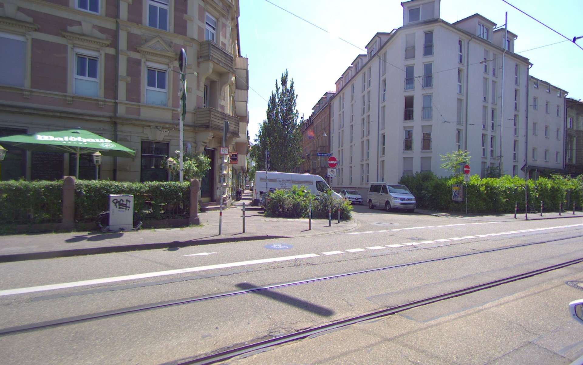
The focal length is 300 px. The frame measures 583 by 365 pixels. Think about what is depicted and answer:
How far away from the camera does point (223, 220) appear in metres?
10.8

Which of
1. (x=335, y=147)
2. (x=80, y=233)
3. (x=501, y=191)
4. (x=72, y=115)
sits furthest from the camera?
(x=335, y=147)

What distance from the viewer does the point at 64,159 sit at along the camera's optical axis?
43.5 ft

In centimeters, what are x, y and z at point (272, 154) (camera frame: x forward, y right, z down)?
(2585, -186, -249)

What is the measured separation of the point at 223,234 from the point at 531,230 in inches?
427

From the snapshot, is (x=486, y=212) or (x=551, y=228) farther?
(x=486, y=212)

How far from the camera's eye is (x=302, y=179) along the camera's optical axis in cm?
1926

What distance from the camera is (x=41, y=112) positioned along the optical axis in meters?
12.8

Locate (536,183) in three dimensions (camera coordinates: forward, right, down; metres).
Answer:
(23.05, 18.73, -0.05)

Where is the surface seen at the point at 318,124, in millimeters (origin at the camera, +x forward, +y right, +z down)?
(59616, 4879, -11564)

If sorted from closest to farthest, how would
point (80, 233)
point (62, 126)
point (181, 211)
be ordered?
point (80, 233), point (181, 211), point (62, 126)

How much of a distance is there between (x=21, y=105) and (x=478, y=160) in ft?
112

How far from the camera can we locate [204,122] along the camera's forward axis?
15362 mm

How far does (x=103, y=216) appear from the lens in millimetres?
8819

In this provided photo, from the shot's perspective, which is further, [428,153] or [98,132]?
[428,153]

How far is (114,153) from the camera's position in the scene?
14062 millimetres

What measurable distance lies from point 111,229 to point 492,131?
34820mm

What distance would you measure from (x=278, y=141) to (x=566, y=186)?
25.6 metres

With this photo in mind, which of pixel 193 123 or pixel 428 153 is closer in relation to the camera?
pixel 193 123

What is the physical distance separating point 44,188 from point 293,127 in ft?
64.8

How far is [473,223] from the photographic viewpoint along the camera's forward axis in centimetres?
1281

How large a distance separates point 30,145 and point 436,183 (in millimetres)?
23235

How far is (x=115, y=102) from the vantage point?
46.2 ft
